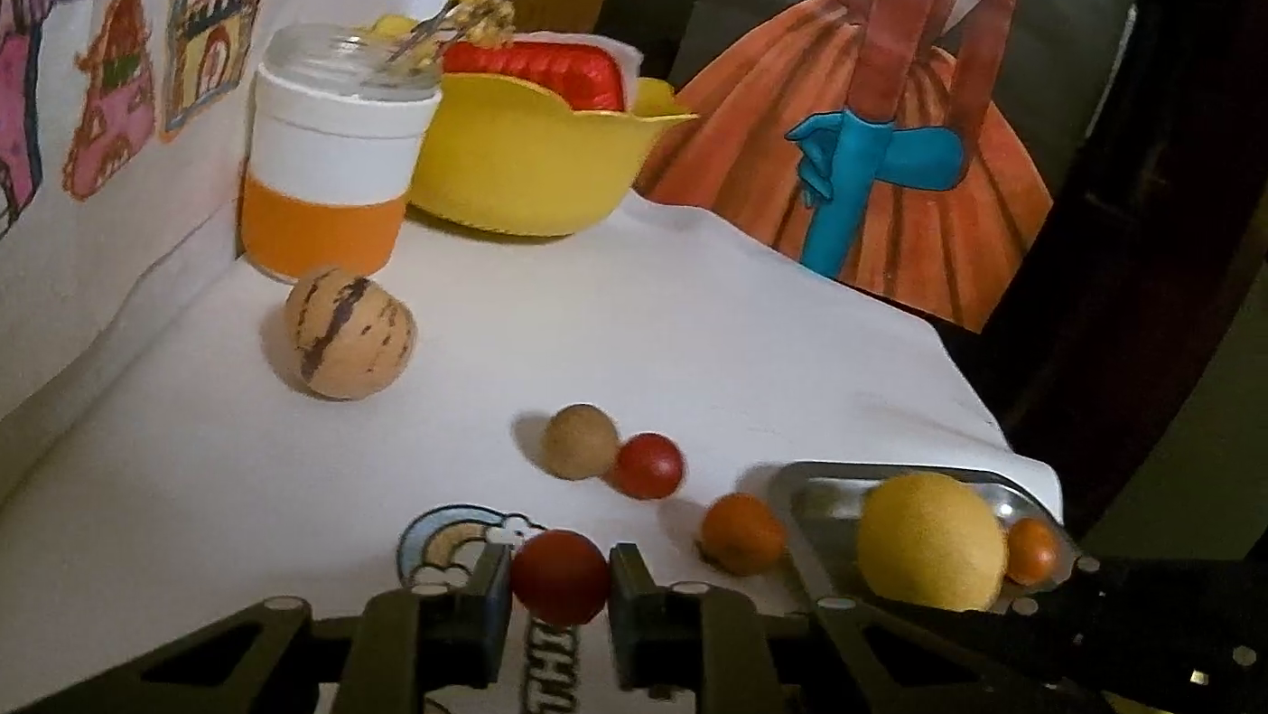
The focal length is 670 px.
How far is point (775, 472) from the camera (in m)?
0.282
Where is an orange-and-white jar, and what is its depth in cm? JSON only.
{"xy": [339, 124], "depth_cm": 24.2}
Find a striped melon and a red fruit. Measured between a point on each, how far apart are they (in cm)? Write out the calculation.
Striped melon: pixel (354, 336), depth ≈ 21.1 cm
Red fruit: pixel (560, 572), depth ≈ 14.5 cm
Offset in the image plane ≈ 8.9 cm
Depth offset = 21.1 - 14.5 = 6.6 cm
Distance = sqrt(offset in the image plane^2 + depth offset^2) = sqrt(8.9^2 + 6.6^2) = 11.1 cm
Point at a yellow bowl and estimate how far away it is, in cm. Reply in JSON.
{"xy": [509, 161], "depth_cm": 32.9}
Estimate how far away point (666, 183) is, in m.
0.765
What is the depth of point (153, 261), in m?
0.208
